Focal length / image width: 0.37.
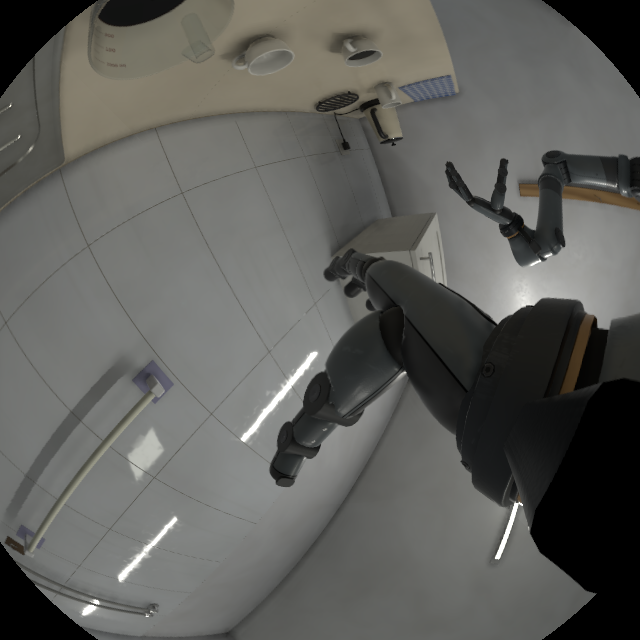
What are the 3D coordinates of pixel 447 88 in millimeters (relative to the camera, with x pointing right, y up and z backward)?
(570, 1035, -563)

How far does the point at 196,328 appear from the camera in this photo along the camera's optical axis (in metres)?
0.51

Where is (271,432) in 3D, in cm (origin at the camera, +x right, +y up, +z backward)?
(-16.0, -37.2, -70.5)

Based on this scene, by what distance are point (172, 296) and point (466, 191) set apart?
66.4 cm

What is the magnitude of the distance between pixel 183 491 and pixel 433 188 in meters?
1.70

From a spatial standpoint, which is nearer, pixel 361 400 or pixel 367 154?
pixel 361 400

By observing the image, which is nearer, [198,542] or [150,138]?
[150,138]

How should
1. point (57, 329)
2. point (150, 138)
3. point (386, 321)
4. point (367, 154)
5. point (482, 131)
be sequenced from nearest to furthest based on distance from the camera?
1. point (386, 321)
2. point (57, 329)
3. point (150, 138)
4. point (482, 131)
5. point (367, 154)

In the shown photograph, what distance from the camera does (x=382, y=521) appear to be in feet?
3.21

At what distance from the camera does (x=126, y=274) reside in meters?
0.36

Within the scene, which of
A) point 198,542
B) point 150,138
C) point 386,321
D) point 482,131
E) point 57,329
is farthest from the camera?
point 482,131

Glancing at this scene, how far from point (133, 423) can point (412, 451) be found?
1.52m

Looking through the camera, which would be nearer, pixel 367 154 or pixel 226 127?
pixel 226 127

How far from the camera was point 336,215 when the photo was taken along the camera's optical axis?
0.89 metres

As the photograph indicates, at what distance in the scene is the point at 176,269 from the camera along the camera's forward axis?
0.45 metres

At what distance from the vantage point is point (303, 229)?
75.4 cm

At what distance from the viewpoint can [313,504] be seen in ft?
3.06

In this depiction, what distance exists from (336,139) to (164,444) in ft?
4.20

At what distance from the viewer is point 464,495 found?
2.966 feet

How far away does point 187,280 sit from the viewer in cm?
47.7

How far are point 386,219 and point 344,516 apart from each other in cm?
173.4

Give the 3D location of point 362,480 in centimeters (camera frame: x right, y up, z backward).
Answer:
(27.5, -103.7, -125.4)

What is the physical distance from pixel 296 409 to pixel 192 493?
461 millimetres
